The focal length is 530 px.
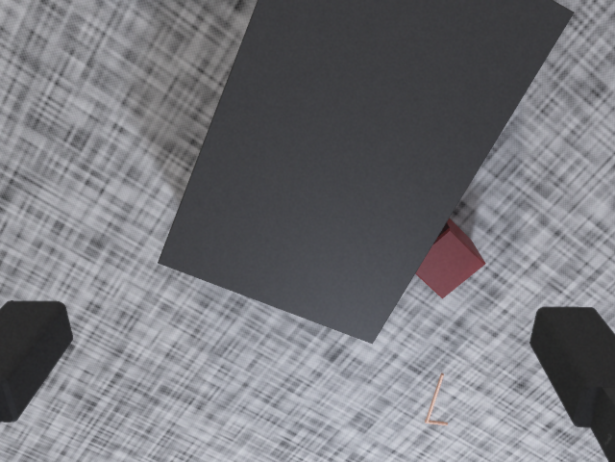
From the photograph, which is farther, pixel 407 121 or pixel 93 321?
pixel 93 321

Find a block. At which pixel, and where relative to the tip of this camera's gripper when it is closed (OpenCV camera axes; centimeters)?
(450, 261), offset (9.6, 0.5, 26.5)

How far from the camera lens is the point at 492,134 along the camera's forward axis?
0.280 metres

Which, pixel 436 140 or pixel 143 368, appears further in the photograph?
pixel 143 368

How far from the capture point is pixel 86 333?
423mm

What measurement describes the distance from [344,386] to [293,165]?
0.755ft

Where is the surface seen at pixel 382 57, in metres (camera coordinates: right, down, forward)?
(0.038, -0.086, 0.264)

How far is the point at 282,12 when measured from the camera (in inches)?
10.09

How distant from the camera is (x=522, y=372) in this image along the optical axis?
43.7cm

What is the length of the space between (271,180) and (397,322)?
18.4 cm

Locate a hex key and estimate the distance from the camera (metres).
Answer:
(432, 404), 0.448 metres

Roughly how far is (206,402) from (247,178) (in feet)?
0.793

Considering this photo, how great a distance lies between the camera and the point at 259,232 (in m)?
0.305

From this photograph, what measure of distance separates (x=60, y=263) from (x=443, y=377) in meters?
0.313

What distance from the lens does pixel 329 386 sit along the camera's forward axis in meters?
0.444

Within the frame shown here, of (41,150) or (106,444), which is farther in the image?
(106,444)

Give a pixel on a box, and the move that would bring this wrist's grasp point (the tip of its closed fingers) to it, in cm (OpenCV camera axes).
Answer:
(351, 146), offset (2.4, -6.0, 19.9)

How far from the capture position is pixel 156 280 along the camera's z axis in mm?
403

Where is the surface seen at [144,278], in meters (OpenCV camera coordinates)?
(-0.121, 0.035, 0.402)

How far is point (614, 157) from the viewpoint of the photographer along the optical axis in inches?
14.12
